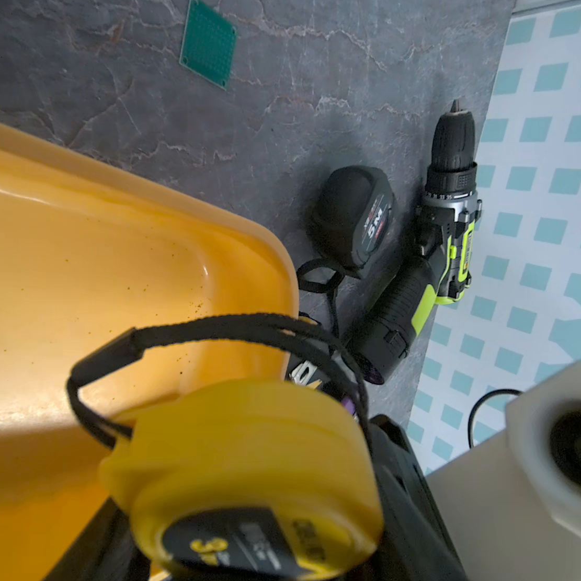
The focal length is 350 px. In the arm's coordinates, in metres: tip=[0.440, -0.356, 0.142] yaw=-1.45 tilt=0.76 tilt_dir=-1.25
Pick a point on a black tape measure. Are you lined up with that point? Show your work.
Black tape measure: at (356, 219)
Where the gripper would land if it went straight down: (87, 340)
Error right in the image ≈ 0.168 m
Error up in the image ≈ 0.046 m
Image right, in the arm's axes = (cos(yaw), sin(yaw)) = (cos(-1.45), sin(-1.45)) = (0.121, -0.993)
Image up, in the arm's axes = (-sin(yaw), cos(yaw)) = (0.993, 0.121)
Move = error right * image right + error up * image up = 0.168 * (0.121, -0.993) + 0.046 * (0.993, 0.121) = (0.066, -0.161) m
New position = tip + move = (0.440, -0.356) + (0.066, -0.161) = (0.506, -0.517) m
Distance to move = sqrt(0.066^2 + (-0.161)^2) = 0.174 m
Lined up (within 0.02 m)? 0.174 >= 0.02, so no
